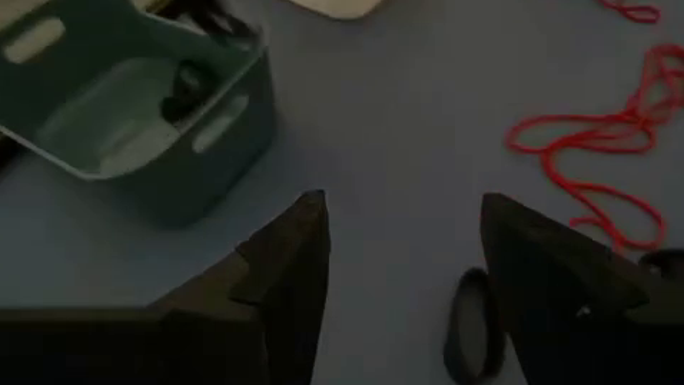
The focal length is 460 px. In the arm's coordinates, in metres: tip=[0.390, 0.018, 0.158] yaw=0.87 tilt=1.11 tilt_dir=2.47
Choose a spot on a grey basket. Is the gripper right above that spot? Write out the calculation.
Grey basket: at (66, 79)
Where the gripper would land: below the image
Error right in the image ≈ -0.264 m
Error up in the image ≈ 0.227 m
Image right, in the arm's axes = (cos(yaw), sin(yaw)) = (cos(0.87), sin(0.87)) = (0.645, 0.764)
Image up, in the arm's axes = (-sin(yaw), cos(yaw)) = (-0.764, 0.645)
Move = error right · image right + error up · image up = -0.264 · (0.645, 0.764) + 0.227 · (-0.764, 0.645) = (-0.344, -0.055) m
Goal = tip + move = (0.390, 0.018) + (-0.344, -0.055) = (0.046, -0.037) m
Distance to move = √((-0.344)² + (-0.055)²) = 0.348 m
Lined up (within 0.02 m)? 0.348 ≥ 0.02, so no
